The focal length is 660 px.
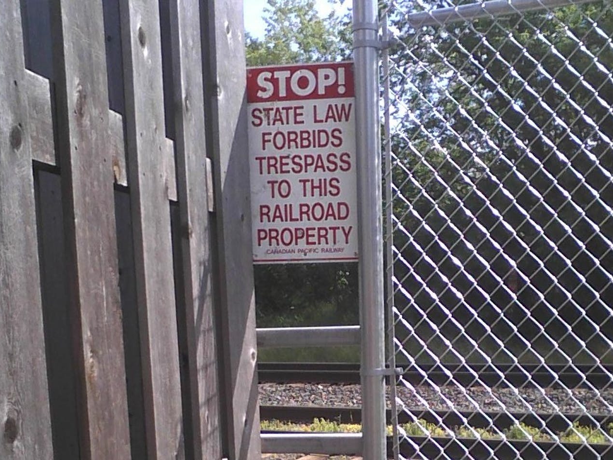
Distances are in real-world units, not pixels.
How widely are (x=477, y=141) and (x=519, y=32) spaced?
11.4ft

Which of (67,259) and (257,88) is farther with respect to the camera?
(257,88)

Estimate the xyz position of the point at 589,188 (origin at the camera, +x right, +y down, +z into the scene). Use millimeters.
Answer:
(1026, -151, 2383)

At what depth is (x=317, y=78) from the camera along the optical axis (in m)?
2.17

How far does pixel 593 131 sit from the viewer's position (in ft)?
8.99

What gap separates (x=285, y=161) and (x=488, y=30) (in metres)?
0.95

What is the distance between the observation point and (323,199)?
7.16ft

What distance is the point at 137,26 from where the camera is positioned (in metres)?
1.74

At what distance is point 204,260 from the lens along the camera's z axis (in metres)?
2.13

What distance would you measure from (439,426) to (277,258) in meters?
3.41

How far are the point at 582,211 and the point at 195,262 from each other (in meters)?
1.34

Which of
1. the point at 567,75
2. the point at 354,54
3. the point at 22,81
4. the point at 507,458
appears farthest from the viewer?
the point at 567,75

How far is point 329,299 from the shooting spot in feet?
47.9

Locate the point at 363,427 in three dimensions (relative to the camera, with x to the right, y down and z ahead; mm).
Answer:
(186, 650, 2155)

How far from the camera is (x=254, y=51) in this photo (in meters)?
21.0

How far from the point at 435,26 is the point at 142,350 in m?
1.39

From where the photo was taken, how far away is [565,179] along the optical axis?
8.62 metres

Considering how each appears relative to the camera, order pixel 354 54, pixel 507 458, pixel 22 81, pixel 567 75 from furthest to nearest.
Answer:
pixel 567 75, pixel 507 458, pixel 354 54, pixel 22 81

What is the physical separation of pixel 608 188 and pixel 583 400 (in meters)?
3.69

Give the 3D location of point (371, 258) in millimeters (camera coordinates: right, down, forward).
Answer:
(206, 90, 2084)

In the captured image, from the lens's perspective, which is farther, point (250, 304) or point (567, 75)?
point (567, 75)

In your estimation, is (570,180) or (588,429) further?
(570,180)

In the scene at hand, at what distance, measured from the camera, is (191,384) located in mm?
2034
